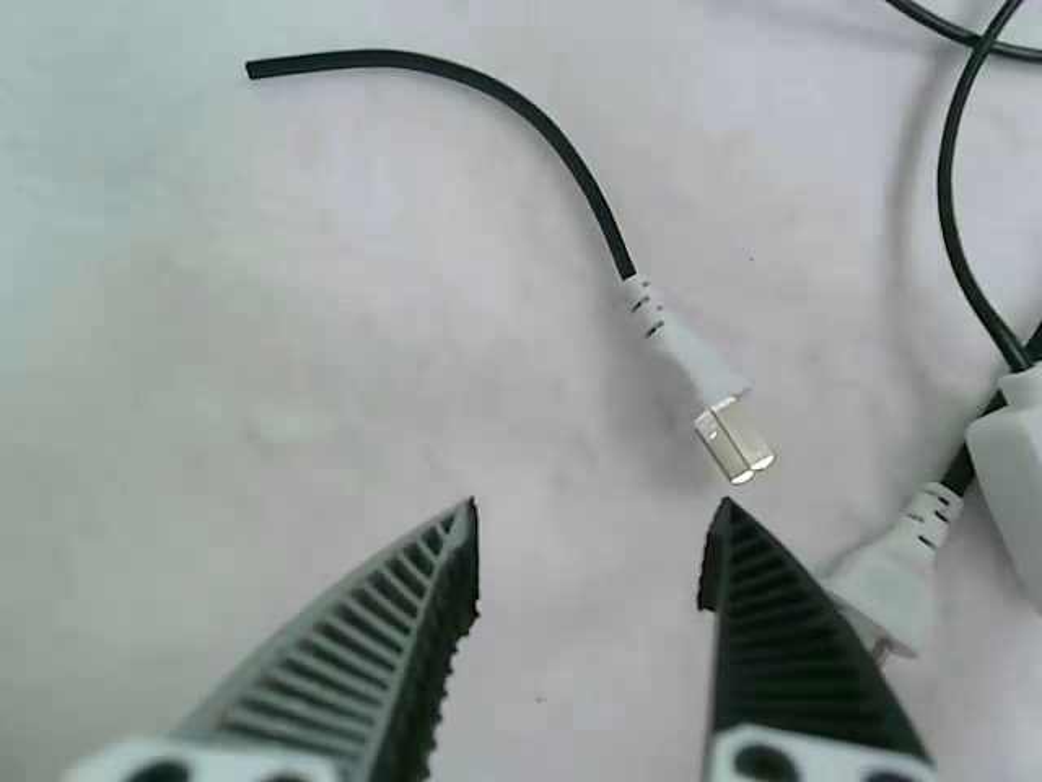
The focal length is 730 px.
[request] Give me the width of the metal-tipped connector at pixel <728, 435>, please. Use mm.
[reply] Something like 11 mm.
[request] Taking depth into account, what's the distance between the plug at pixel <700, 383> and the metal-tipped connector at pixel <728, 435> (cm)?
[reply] Best guess: 1.3 cm.
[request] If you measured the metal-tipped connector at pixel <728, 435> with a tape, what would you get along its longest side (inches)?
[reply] Roughly 0.7 in at its longest.
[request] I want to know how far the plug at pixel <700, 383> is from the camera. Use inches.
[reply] 6.2 in.
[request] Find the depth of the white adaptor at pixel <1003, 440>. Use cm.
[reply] Around 15.9 cm.
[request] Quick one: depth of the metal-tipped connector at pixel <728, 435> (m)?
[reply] The camera is 0.160 m from the metal-tipped connector at pixel <728, 435>.
